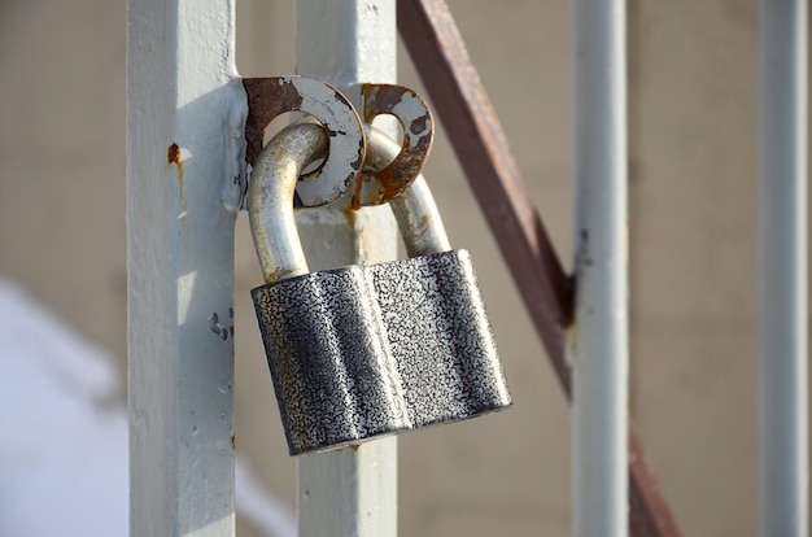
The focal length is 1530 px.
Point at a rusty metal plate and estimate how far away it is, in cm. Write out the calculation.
Pixel: (324, 114)
Edges: (263, 78), (353, 183)
Apparent size = √((353 - 263)² + (183 - 78)²) = 138 px
Actual size ≈ 4.3 cm
Distance from the camera = focal length · actual size / apparent size = 1530 · 4.3 / 138 = 47.7 cm
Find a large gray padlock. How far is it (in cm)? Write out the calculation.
Pixel: (367, 319)
Edges: (258, 158), (437, 423)
Apparent size = √((437 - 258)² + (423 - 158)²) = 320 px
Actual size ≈ 9.8 cm
Distance from the camera = focal length · actual size / apparent size = 1530 · 9.8 / 320 = 46.9 cm
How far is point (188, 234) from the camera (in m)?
0.474
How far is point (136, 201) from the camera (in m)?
0.483
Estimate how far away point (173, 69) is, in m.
0.471
